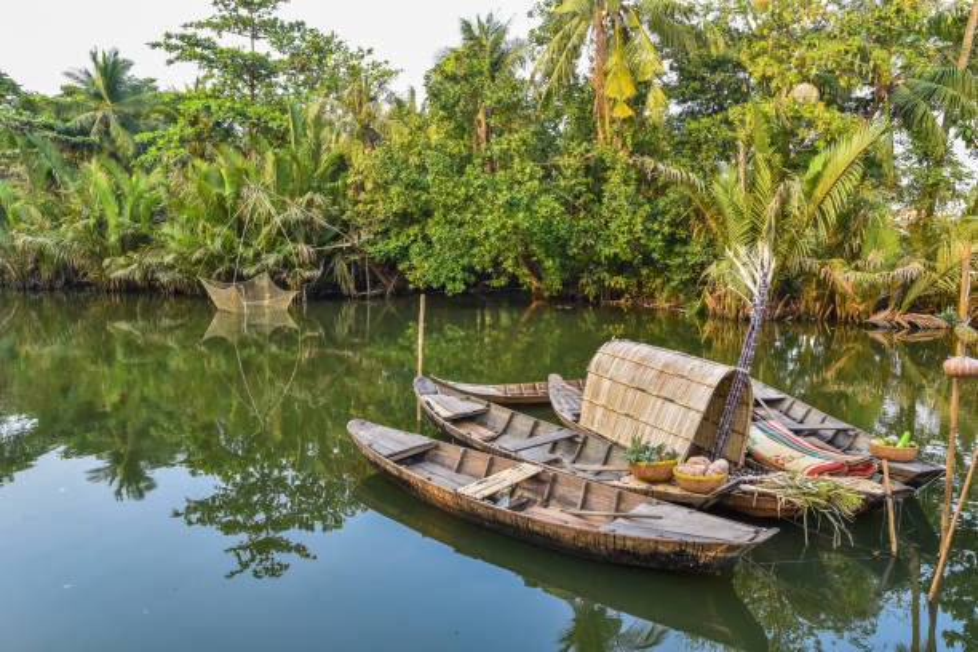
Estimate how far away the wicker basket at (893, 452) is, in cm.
534.8
